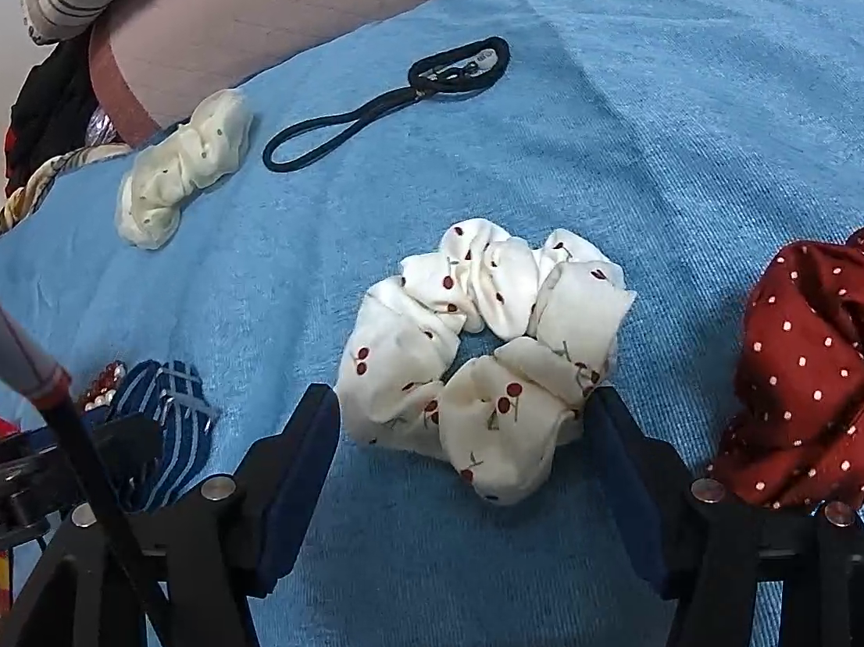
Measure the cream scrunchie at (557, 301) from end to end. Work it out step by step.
Physical size ≈ 6.8 cm
Edge pixels: (432, 455), (526, 244)
Size in pixels = √((526 − 432)² + (455 − 244)²) = 231 px
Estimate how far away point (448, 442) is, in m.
0.12
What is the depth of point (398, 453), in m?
0.14
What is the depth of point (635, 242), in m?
0.15
